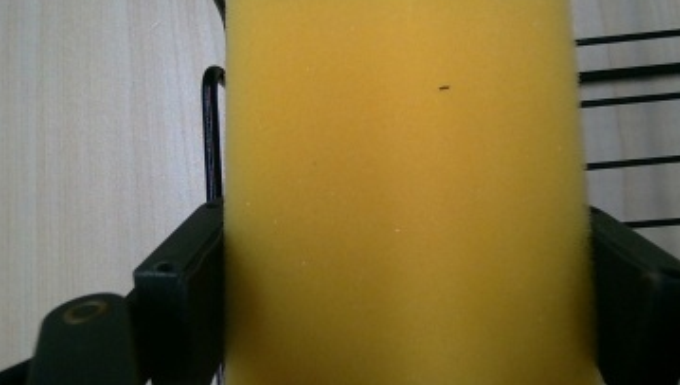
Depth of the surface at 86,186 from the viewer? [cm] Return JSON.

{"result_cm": 16.4}

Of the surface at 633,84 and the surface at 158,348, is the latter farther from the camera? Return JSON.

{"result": false}

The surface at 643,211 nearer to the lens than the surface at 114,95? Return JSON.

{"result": true}

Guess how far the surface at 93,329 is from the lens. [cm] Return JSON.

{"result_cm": 6.0}

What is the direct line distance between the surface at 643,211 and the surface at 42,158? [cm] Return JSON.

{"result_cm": 22.9}

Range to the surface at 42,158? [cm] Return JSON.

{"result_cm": 16.7}

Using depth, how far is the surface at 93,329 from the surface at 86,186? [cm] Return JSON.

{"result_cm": 12.4}

